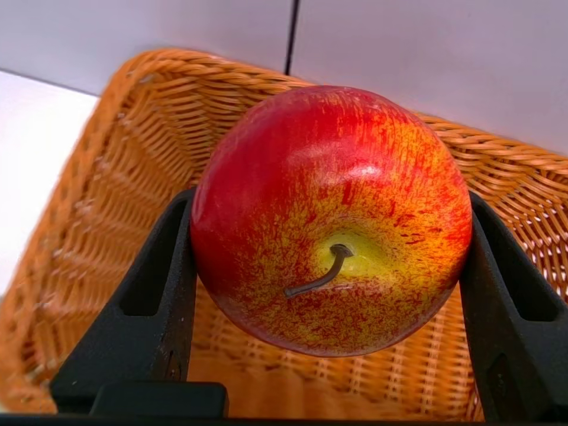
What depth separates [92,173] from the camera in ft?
0.645

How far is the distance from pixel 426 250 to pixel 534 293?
0.95 inches

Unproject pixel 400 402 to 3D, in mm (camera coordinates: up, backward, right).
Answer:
(-123, -246, 76)

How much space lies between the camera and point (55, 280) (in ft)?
0.602

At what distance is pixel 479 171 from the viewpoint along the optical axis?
0.228m

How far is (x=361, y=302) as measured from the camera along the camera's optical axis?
3.69 inches

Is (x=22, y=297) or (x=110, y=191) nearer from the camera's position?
(x=22, y=297)

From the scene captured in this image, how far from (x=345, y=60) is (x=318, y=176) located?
0.455 feet

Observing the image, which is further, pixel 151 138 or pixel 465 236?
pixel 151 138

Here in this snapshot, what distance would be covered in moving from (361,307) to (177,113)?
187mm

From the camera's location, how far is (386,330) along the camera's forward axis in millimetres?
97

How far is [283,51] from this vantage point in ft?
0.666

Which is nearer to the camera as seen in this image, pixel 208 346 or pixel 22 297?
pixel 22 297

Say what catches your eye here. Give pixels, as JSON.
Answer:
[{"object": "red-yellow apple", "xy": [330, 236]}]

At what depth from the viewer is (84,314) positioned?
203 millimetres

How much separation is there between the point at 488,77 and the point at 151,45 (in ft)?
0.606

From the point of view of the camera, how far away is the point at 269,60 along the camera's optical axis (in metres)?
0.213

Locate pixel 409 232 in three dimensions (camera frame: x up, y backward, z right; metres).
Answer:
(-0.004, -0.087, 0.029)
